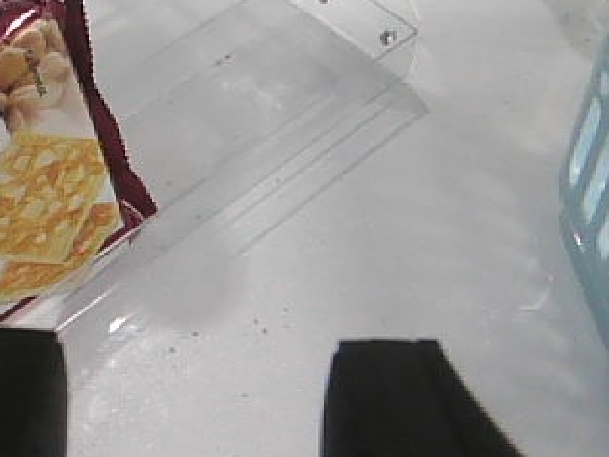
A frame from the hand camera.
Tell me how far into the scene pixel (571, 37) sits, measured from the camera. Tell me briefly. Estimated at 0.534 meters.
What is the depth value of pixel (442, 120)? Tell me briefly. Estimated at 0.490 meters.
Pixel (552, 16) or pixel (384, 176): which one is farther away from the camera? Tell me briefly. The more distant is pixel (552, 16).
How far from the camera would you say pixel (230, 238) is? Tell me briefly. It's about 0.435 meters away.
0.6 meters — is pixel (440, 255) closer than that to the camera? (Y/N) Y.
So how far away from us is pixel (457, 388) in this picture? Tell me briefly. It's roughly 0.106 meters from the lens.
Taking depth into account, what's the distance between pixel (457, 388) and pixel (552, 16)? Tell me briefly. I get 0.473 meters.
